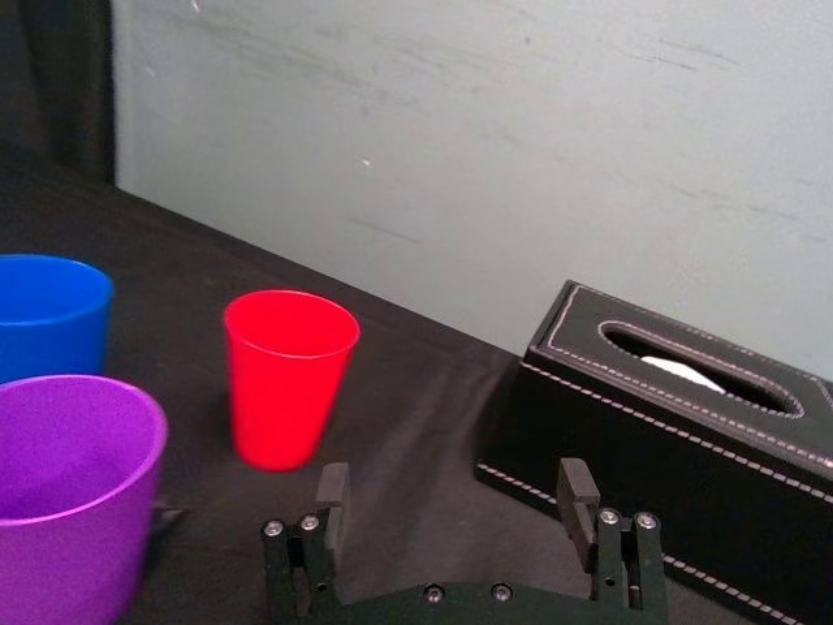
[request] How wide is the red cup at column 288, row 378, for grasping purposes?
[reply] Approximately 5.6 cm.
[request] Can u tell how long the red cup at column 288, row 378 is
[reply] My estimate is 9.4 cm.
[request] From the camera, how far is the purple cup at column 73, row 494?
[reply] The depth is 20.3 cm.
[request] how far apart the black stitched tissue box at column 677, row 430 and the purple cup at column 73, row 494
[reply] ~26.6 cm
